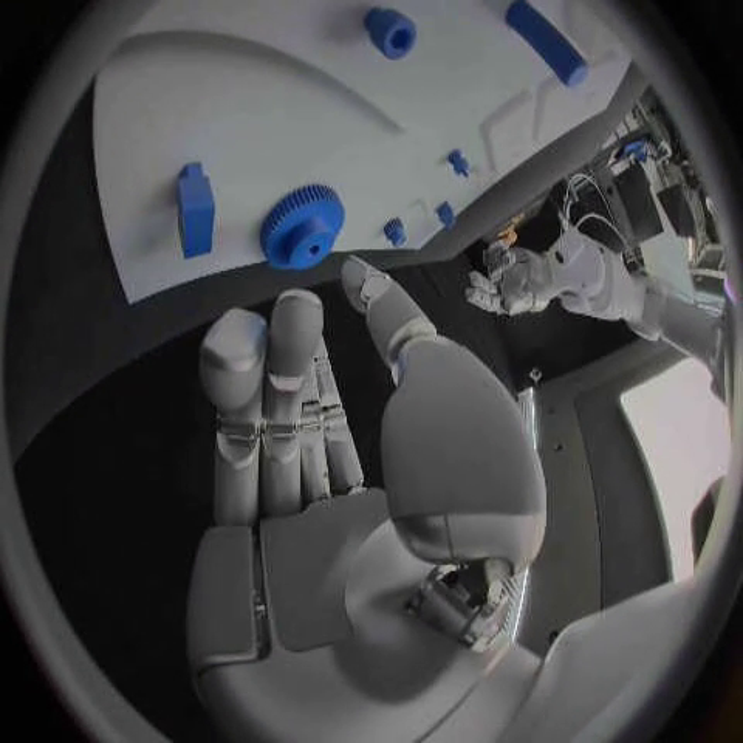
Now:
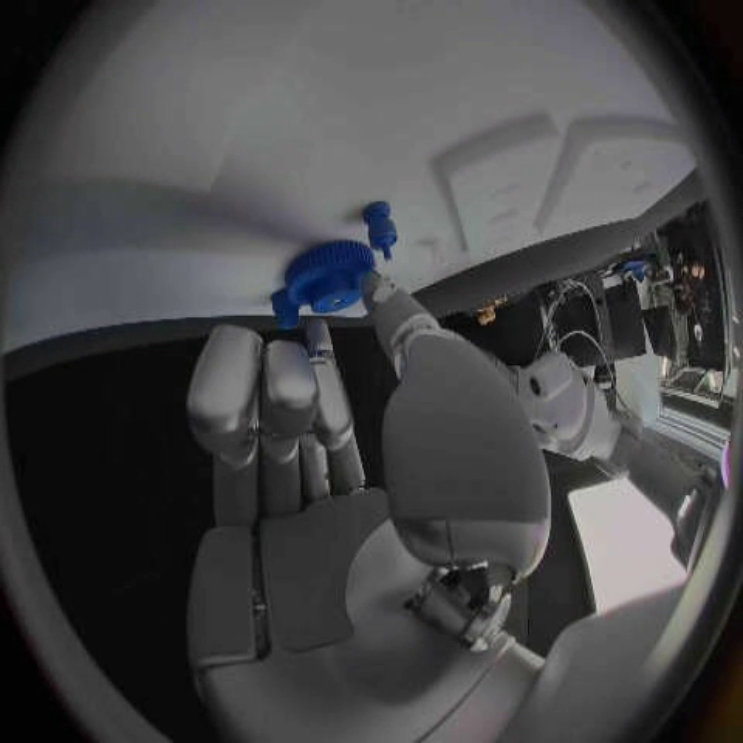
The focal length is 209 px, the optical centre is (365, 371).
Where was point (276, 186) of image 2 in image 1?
[421, 144]
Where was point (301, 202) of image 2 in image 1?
[426, 152]
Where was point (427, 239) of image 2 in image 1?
[473, 166]
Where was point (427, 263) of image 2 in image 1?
[471, 185]
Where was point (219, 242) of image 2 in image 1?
[383, 177]
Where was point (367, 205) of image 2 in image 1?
[451, 151]
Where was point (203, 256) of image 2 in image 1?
[370, 187]
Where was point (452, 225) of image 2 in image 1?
[487, 154]
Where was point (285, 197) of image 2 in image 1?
[421, 150]
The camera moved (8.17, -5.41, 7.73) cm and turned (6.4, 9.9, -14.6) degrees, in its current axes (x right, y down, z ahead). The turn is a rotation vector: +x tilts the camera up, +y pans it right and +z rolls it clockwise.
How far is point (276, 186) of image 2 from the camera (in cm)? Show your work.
In image 1: (421, 144)
Lens distortion: too large to triangulate
Depth: about 6.0 cm
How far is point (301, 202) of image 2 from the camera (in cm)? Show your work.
In image 1: (426, 152)
Lens distortion: too large to triangulate
Depth: about 7.2 cm
